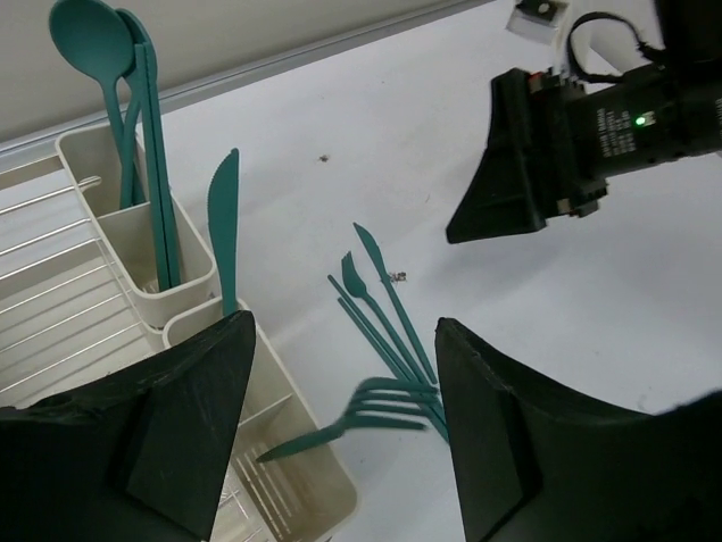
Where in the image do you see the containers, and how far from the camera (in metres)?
[130,242], 0.272 metres

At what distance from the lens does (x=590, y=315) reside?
1.598ft

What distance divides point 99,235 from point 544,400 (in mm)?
244

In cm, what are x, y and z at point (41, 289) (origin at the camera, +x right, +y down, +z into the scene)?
(-27.0, 1.5, 37.3)

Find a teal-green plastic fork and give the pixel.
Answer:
(349, 420)

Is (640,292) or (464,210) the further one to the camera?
(640,292)

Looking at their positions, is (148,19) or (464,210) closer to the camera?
(464,210)

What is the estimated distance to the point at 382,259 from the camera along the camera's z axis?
1.557ft

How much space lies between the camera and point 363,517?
1.180 ft

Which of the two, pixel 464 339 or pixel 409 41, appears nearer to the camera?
pixel 464 339

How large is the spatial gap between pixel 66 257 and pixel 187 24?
0.30 meters

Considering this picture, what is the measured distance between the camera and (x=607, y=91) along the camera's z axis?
273 millimetres

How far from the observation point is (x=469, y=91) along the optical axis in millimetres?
625

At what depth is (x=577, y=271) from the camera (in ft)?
1.68

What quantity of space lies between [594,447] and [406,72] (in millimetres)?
645

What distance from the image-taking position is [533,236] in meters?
0.52

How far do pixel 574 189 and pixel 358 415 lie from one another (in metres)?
0.25

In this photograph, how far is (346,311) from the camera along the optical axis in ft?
1.44

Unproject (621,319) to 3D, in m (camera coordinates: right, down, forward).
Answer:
(0.289, 0.054, 0.492)
